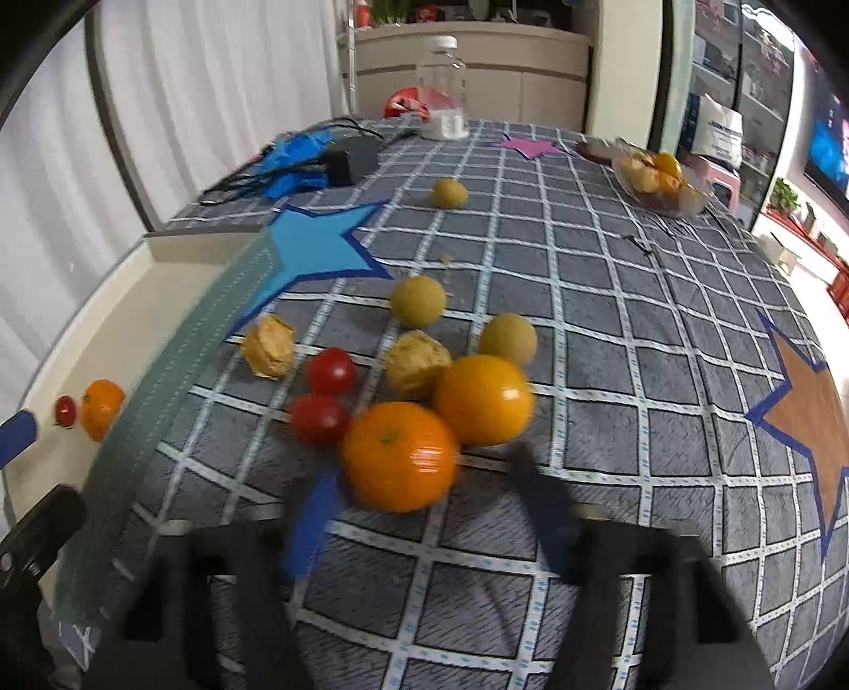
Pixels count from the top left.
Tell me how wide the orange located at (399, 451) is. (in meters)
Answer:
0.038 m
How wide should I open the fingers to get around the small red tomato located at (331, 372), in meters?
Answer:
0.021 m
Find the depth of the bottle located at (438, 92). (in meters)
Answer:
0.325 m
Taking depth into account, what's the distance between the small red tomato located at (331, 372) and the orange located at (399, 451), in meters?
Answer:
0.054 m
